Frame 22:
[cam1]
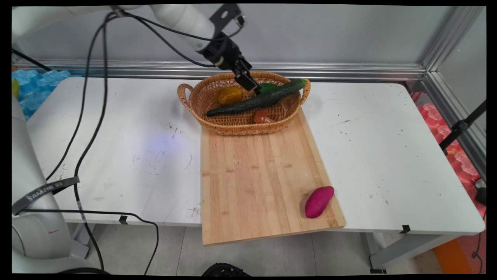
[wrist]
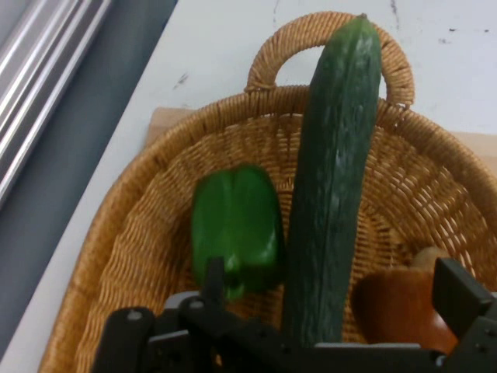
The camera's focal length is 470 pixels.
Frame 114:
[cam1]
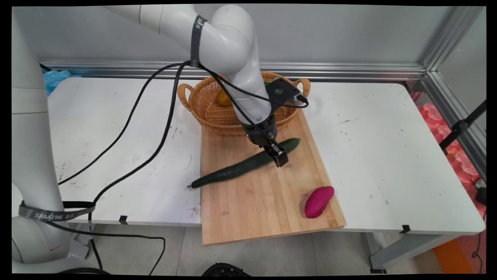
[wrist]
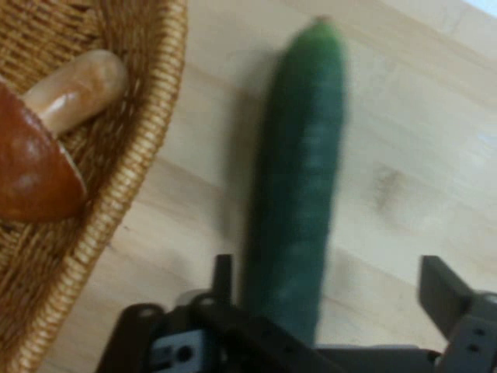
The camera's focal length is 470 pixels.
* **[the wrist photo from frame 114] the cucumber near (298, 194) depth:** 215 mm
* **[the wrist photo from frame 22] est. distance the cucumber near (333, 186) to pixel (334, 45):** 78 mm
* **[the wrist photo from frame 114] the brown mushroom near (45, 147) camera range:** 160 mm
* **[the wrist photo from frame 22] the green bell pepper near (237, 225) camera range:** 288 mm
